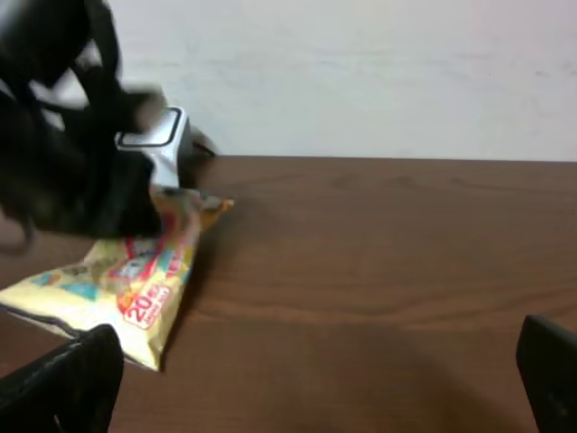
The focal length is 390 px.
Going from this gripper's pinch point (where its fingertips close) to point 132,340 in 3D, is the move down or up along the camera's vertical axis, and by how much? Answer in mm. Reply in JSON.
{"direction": "down", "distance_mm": 53}

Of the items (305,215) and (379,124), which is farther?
(379,124)

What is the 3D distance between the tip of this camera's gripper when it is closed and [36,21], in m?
0.226

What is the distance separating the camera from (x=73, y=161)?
0.260m

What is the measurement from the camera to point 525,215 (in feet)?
1.446

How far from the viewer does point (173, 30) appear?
54.5 cm

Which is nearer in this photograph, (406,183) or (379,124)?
(406,183)

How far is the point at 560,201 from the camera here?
46.4 centimetres

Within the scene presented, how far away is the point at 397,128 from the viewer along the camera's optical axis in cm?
57.4

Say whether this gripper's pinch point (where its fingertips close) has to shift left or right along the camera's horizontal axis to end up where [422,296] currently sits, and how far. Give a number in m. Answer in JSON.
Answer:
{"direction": "right", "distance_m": 0.113}

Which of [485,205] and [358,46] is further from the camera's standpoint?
[358,46]

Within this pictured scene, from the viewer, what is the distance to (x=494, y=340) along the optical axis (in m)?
0.293

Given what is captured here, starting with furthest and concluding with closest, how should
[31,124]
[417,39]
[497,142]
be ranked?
1. [497,142]
2. [417,39]
3. [31,124]

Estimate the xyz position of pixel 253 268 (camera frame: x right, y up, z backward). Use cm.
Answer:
(-3.4, -5.1, -38.4)

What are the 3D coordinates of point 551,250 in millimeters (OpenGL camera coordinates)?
(271, -35, -383)

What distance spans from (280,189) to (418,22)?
11.25 inches

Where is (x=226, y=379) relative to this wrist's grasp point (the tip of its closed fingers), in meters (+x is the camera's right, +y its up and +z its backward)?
(-0.049, -0.081, -0.186)

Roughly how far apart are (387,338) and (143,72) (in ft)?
1.653

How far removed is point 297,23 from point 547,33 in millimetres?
329

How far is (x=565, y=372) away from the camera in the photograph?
75 mm

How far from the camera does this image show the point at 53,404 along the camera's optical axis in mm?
72

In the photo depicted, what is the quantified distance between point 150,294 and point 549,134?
0.578 metres

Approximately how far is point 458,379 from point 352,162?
1.231ft

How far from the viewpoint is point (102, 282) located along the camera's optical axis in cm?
31.0

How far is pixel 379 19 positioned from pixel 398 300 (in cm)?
37.3

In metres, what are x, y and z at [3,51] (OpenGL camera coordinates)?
(-0.144, 0.084, -0.204)

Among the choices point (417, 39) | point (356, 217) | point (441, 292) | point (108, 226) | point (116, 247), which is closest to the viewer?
point (108, 226)
